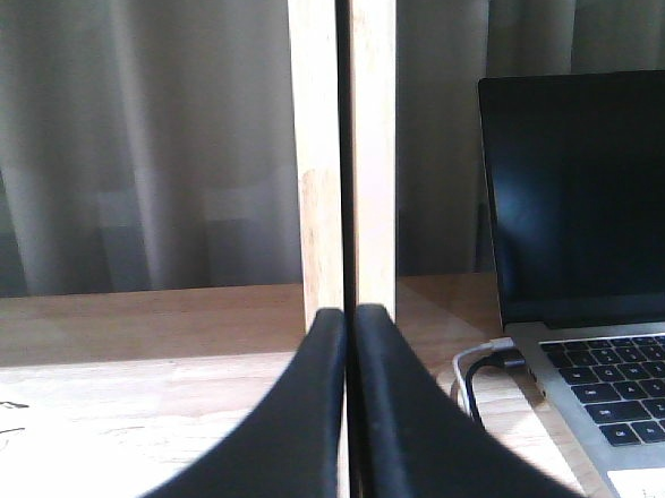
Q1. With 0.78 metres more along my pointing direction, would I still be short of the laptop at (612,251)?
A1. no

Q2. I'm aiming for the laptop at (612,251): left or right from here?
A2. right

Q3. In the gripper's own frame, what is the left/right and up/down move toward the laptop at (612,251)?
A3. right 0.224 metres and down 0.138 metres

